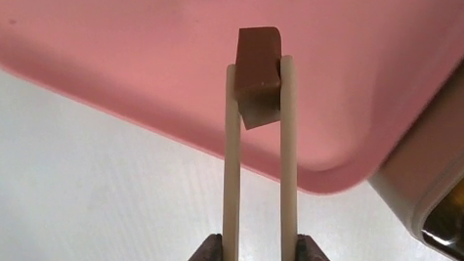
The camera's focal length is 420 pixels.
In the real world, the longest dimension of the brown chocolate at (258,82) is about 3 centimeters.
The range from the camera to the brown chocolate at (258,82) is 14 centimeters.
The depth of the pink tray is 18 centimeters.
